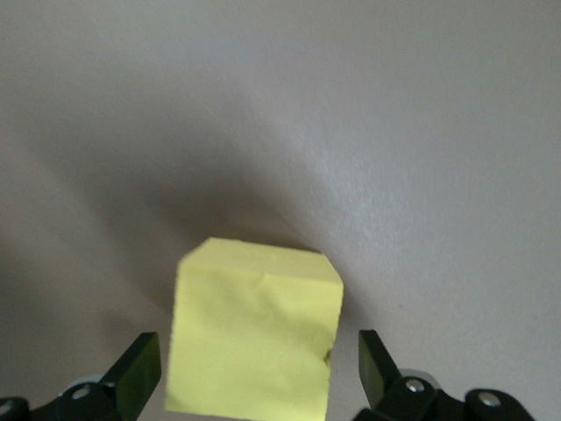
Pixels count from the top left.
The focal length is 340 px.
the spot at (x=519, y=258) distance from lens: 7.1 inches
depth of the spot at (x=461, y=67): 6.8 inches
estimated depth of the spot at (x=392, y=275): 7.1 inches
